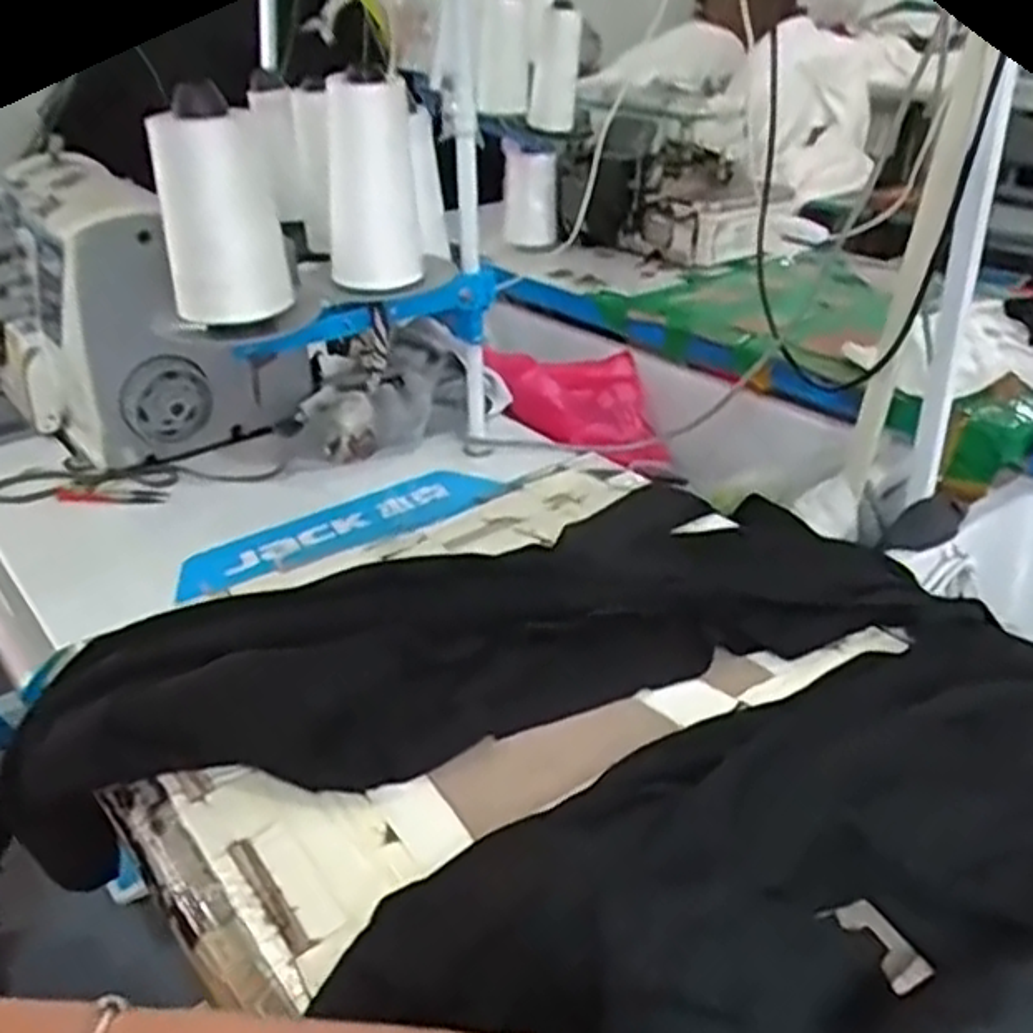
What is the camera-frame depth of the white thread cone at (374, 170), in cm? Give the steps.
Edge pixels: (371, 80), (378, 292)
Real span across the view ≈ 17.2 cm
Span in the image = sqrt((378 - 371)^2 + (292 - 80)^2) = 212 px
Focal length ≈ 970 px
Depth = focal length * real span / span in the image = 970 * 17.2 / 212 = 78.7 cm
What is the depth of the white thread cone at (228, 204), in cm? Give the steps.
Edge pixels: (199, 83), (239, 326)
Real span across the view ≈ 18.4 cm
Span in the image = sqrt((239 - 199)^2 + (326 - 83)^2) = 246 px
Depth = focal length * real span / span in the image = 970 * 18.4 / 246 = 72.6 cm
